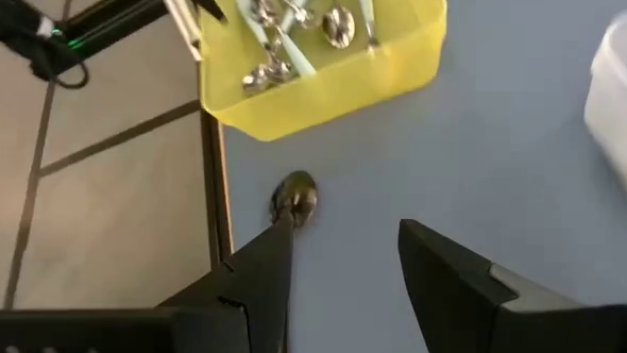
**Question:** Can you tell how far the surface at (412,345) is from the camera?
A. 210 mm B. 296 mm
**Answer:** A

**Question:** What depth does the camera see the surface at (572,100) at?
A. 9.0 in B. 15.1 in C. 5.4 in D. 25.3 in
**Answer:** A

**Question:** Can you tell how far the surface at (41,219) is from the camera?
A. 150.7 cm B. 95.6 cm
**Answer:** A

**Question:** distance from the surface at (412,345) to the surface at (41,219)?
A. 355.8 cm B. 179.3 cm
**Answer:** B

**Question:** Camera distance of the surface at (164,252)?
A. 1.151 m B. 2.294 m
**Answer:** A

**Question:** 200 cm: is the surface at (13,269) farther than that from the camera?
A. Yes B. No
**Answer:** B

